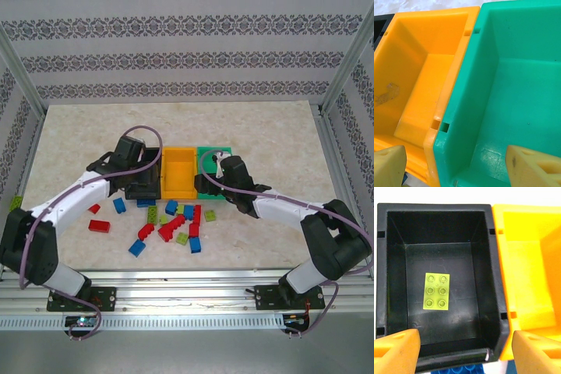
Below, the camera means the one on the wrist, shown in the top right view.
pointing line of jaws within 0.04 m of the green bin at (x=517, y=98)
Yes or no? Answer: no
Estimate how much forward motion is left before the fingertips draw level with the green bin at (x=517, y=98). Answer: ~0.089 m
